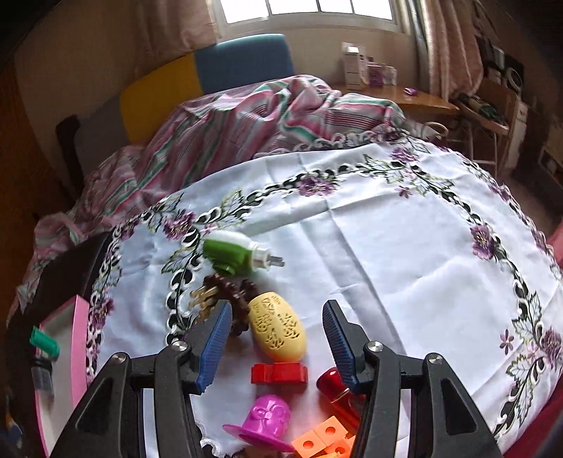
**If you measured from the camera, would the surface at <336, 286> or the surface at <348, 327> be closer? Answer in a sentence.**
I'd say the surface at <348, 327>.

**I want to know how far the surface at <238, 275> is from the surface at <241, 328>. (in mm) Answer in a sentence.**
The distance is about 78 mm.

**What distance is the surface at <197, 210> from the camera at in mm? Answer in a sentence.**
It's 354 mm away.

**Where along the depth axis is the surface at <179, 277>, counting from the camera in mm? Tell me briefly.**
Approximately 267 mm.

